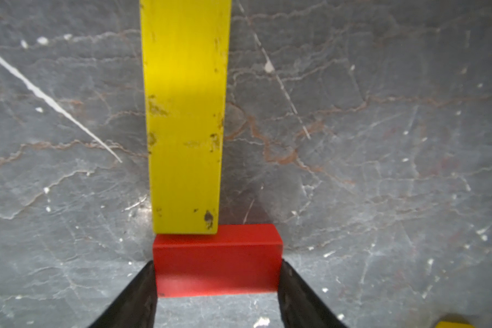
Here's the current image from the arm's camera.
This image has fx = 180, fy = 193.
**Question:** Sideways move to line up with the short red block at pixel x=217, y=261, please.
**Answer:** Left: 0.3 cm

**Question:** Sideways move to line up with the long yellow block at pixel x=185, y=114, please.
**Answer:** Left: 1.4 cm

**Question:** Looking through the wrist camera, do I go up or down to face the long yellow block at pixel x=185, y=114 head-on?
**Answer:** Up

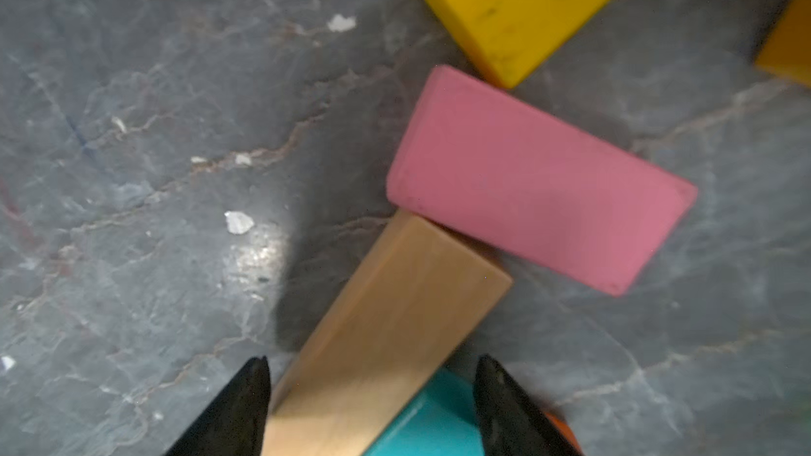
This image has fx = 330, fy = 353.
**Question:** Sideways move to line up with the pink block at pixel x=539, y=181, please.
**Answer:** Right: 3.3 cm

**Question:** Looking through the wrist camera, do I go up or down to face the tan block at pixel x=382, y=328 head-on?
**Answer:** Up

